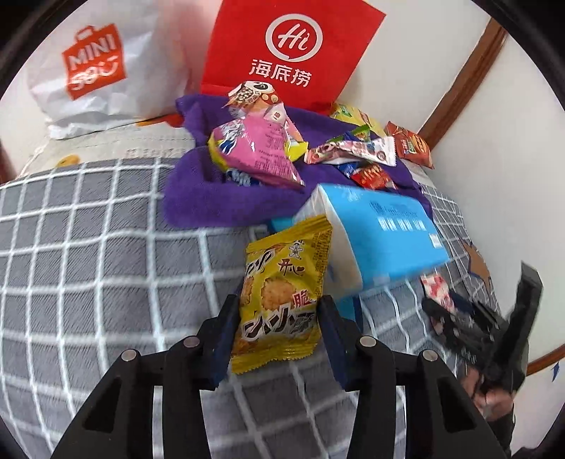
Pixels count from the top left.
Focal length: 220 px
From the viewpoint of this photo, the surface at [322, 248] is 11.8cm away.
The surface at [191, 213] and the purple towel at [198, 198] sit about 1.5cm from each other.
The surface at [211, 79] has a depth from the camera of 23.7cm.
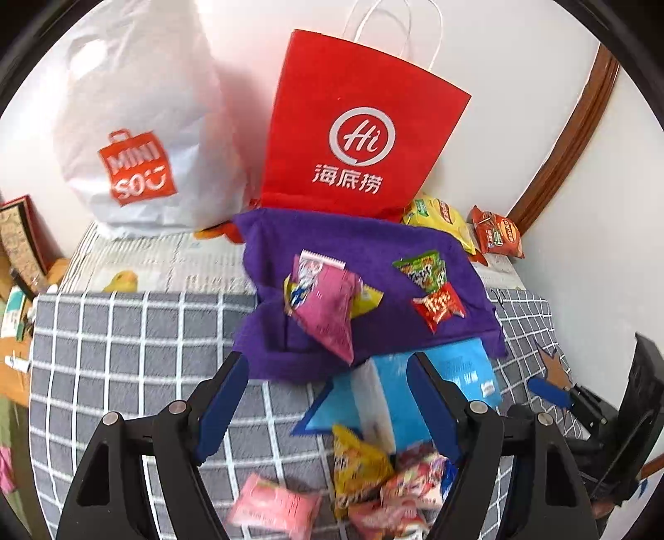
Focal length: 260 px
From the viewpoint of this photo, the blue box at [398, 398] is 19.2cm away.
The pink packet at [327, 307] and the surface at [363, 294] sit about 5.3cm from each other.
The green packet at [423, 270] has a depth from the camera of 33.3cm.
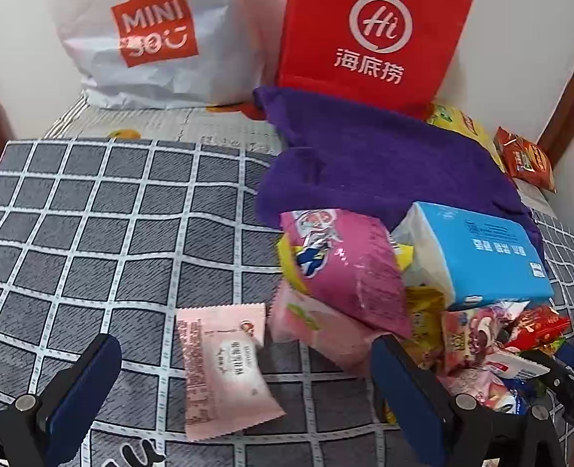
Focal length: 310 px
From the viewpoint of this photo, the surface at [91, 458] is 10.6cm away.
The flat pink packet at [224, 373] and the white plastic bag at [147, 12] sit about 34.7cm from each other.
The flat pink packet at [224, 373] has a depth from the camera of 14.9cm.
